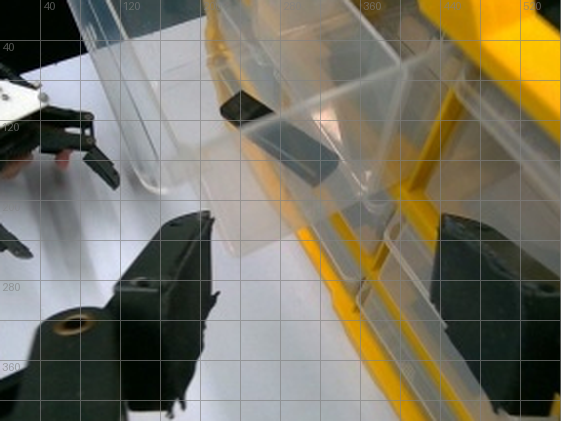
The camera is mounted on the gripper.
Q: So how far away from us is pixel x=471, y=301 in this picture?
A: 85 mm
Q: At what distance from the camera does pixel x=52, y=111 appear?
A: 365 mm
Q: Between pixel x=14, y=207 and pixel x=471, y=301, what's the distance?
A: 473 mm
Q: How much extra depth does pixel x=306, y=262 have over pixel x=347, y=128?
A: 276 mm
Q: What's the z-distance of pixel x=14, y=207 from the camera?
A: 440 mm
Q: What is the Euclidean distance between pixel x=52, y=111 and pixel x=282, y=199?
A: 300 mm
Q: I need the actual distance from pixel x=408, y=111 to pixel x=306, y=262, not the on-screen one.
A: 283 mm
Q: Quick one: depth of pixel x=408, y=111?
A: 136 mm
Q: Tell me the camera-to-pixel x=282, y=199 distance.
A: 153 mm
